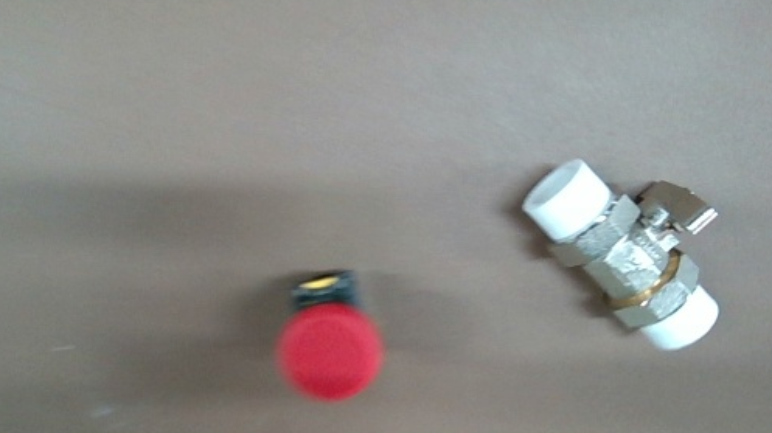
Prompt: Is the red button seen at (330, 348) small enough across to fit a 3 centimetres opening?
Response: No

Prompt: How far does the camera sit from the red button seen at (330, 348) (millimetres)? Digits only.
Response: 226

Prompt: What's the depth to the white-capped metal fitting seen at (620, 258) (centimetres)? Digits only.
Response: 26

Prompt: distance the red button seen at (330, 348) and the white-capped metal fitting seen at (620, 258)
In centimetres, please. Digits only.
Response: 13

